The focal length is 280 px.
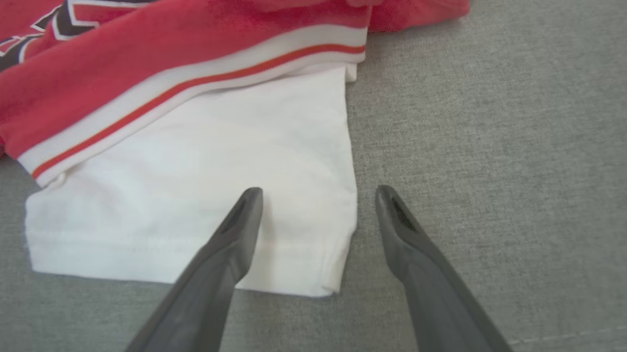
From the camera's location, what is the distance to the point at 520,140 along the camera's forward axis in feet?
0.367

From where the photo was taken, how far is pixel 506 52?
123mm

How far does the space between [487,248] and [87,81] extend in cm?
18.2

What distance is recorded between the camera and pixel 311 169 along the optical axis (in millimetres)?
123

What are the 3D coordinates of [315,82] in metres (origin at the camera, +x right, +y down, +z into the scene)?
(0.001, -0.042, 0.129)

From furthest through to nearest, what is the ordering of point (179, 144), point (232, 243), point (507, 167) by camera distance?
1. point (179, 144)
2. point (507, 167)
3. point (232, 243)

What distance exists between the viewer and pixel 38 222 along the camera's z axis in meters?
0.129

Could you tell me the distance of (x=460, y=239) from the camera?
105 mm

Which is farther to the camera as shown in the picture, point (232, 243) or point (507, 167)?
point (507, 167)

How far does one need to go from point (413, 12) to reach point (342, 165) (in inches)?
3.15

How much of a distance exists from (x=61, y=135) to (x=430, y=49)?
17.6 cm

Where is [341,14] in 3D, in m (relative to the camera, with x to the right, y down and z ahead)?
(0.012, -0.066, 0.117)

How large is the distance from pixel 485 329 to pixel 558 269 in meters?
0.067

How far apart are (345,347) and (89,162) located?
142mm

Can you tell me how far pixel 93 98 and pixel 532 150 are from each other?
0.630ft

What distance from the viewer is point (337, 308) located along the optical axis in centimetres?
10.8

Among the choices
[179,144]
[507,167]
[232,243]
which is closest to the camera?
[232,243]

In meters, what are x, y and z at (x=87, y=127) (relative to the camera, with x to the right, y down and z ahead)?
(-0.105, -0.023, 0.137)

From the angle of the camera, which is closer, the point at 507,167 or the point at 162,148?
the point at 507,167

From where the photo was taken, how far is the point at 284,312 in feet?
0.362

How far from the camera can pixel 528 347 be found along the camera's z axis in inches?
3.59

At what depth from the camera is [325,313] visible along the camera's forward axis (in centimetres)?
10.8
